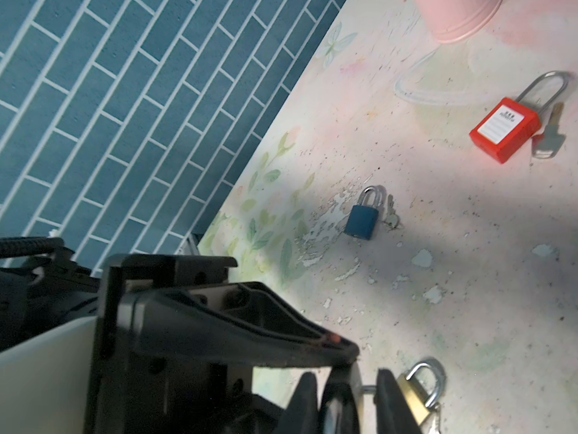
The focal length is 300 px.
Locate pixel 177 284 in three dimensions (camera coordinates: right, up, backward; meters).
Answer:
(-0.048, -0.029, -0.150)

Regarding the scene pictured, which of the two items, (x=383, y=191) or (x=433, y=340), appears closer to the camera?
(x=433, y=340)

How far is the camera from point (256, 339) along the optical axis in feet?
0.374

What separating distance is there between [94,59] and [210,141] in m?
0.223

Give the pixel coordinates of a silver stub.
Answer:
(367,389)

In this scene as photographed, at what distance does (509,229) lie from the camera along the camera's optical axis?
0.746 ft

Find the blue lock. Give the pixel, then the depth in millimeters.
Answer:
[365, 217], 342 millimeters

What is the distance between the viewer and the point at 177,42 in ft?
2.024

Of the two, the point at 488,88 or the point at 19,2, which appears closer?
the point at 488,88

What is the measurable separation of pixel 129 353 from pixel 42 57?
614 millimetres

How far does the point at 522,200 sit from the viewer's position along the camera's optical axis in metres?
0.227

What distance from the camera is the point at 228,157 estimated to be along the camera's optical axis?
735 millimetres

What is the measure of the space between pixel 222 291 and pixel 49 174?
0.620m

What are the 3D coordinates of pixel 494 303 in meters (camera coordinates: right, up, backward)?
(0.164, -0.065, -0.218)

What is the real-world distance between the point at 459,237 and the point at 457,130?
0.387ft

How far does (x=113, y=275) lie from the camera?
0.466ft

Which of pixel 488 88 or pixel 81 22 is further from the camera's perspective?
pixel 81 22

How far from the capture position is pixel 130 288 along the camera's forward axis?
0.461ft

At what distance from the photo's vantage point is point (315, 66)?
0.622 meters
